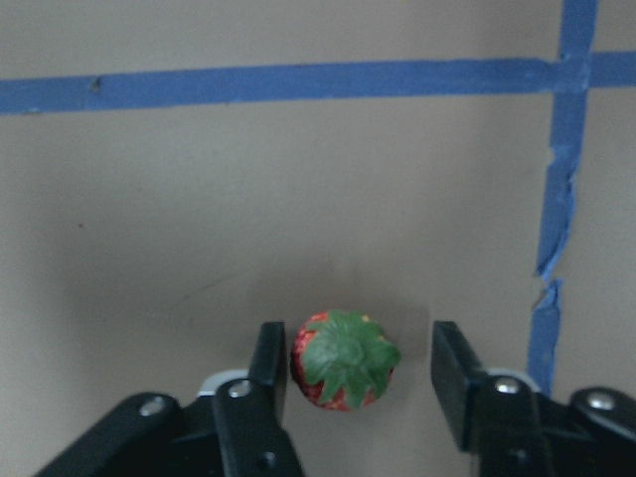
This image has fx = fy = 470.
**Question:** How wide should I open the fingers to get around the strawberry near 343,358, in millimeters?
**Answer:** The strawberry near 343,358: about 30 mm.

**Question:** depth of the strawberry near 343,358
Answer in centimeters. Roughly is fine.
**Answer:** 13 cm.

